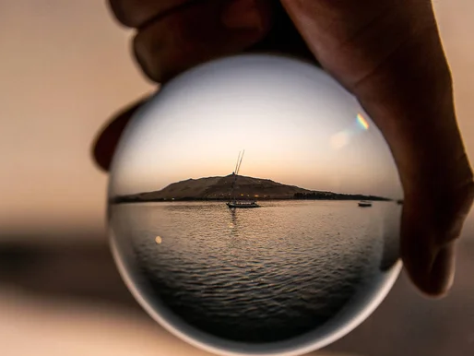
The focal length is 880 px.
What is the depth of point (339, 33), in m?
0.239
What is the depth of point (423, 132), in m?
0.234
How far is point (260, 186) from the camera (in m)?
0.222
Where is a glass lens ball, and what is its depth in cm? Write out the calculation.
Pixel: (254, 207)
Edges: (188, 71), (321, 345)
Apparent size = √((321 − 188)² + (345 − 71)²) = 305 px
Actual size ≈ 8.0 cm
Depth = focal length × actual size / apparent size = 880 × 8.0 / 305 = 23.1 cm
